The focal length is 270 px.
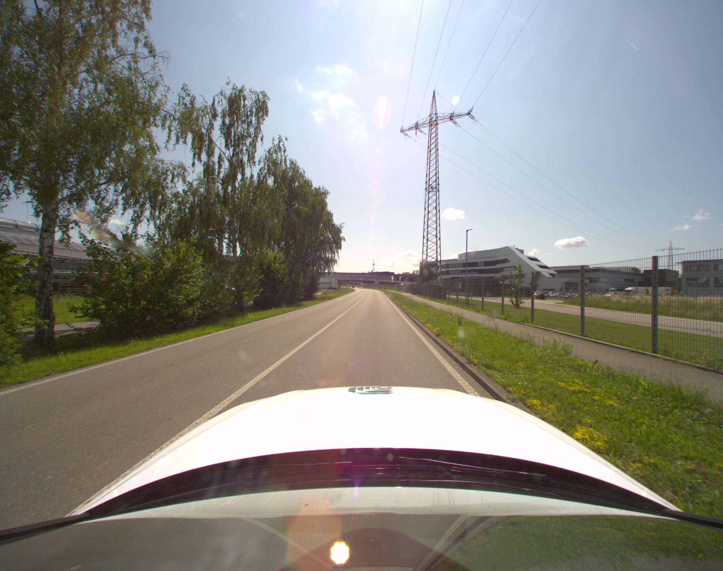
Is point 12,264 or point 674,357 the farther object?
point 12,264

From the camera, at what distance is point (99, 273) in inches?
317

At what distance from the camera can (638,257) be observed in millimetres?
6072

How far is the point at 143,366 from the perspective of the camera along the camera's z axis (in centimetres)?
532

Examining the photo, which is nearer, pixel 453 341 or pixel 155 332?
pixel 453 341

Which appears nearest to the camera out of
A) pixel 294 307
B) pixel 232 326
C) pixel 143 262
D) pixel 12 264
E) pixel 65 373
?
pixel 65 373

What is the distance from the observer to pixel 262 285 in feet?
61.4

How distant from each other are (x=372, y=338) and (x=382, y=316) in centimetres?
539

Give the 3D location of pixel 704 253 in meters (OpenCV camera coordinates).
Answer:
(5.99, -0.53, 4.79)

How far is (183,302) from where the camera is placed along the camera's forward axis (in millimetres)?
9429

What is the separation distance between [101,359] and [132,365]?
36.0 inches

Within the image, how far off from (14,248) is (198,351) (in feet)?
14.8

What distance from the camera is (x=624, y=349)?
613cm

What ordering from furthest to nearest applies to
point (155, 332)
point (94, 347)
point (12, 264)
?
point (155, 332) → point (94, 347) → point (12, 264)

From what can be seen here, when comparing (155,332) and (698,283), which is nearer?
(698,283)

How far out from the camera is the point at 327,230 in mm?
37052

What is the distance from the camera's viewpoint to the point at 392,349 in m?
6.39

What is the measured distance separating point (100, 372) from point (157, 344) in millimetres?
2354

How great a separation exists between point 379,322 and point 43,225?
1043cm

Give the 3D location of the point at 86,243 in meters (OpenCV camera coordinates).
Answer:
(-7.86, -1.12, 7.59)

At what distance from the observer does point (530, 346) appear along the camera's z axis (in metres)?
6.04

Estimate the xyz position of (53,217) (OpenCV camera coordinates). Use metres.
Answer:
(-9.99, -2.10, 8.62)

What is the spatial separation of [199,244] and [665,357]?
1657 centimetres
